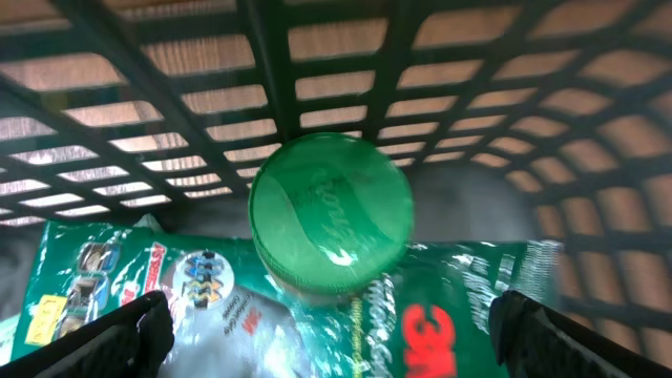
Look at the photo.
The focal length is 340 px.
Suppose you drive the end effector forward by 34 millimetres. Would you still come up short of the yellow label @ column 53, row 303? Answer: Yes
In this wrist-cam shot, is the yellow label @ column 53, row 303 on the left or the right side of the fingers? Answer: That's left.
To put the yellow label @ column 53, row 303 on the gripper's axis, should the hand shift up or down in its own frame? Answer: The gripper should go down.
